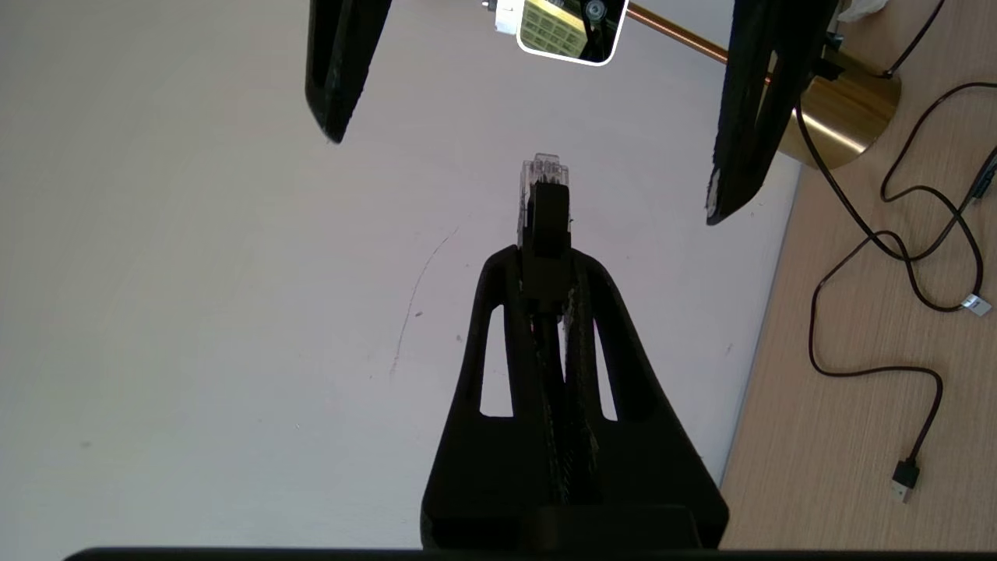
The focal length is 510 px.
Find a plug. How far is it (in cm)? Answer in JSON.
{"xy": [905, 474], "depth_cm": 37.5}
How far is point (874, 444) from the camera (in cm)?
41.2
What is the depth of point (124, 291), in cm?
43.9
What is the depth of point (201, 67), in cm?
47.7
